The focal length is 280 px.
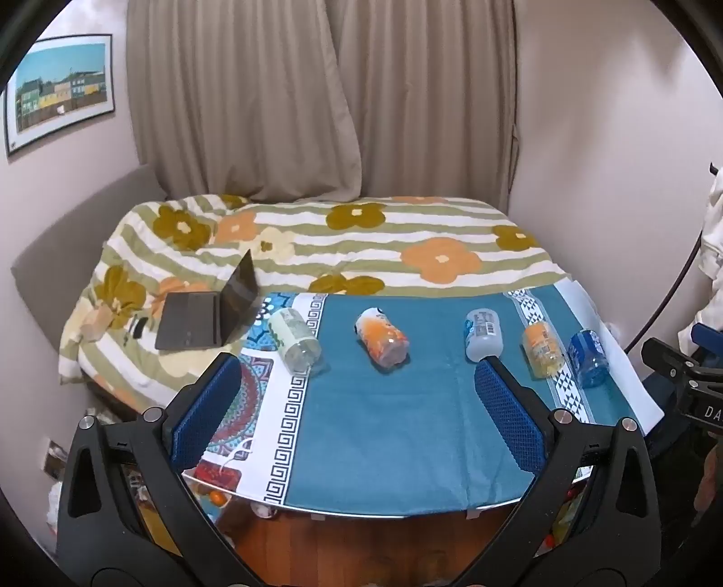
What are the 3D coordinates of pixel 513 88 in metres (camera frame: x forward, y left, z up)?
(1.103, -0.850, 1.045)

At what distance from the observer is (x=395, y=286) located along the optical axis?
2.878ft

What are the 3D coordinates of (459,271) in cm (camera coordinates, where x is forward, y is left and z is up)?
(91.9, -34.4, 1.8)

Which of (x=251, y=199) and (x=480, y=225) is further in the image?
(x=251, y=199)

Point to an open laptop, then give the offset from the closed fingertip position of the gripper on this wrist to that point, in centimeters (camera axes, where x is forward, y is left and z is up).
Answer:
(213, 312), offset (68.3, 47.8, -8.0)

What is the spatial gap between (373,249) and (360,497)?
2.848 feet

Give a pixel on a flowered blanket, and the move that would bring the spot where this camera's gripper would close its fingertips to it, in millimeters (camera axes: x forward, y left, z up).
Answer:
(362, 244), offset (939, -9, 160)

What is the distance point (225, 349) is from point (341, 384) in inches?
17.62

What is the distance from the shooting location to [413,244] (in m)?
1.06

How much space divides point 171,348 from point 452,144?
159.8cm

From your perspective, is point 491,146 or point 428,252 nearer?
point 428,252

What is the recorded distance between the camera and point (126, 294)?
0.76 metres

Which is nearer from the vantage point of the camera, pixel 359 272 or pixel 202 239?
pixel 359 272

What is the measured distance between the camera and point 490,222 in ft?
3.98

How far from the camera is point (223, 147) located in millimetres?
1297

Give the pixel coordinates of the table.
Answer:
(398, 434)

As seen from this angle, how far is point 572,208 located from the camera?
91.9 centimetres

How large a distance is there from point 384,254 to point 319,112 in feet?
2.67

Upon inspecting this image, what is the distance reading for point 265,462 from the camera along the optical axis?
292mm

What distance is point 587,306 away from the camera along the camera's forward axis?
435 millimetres
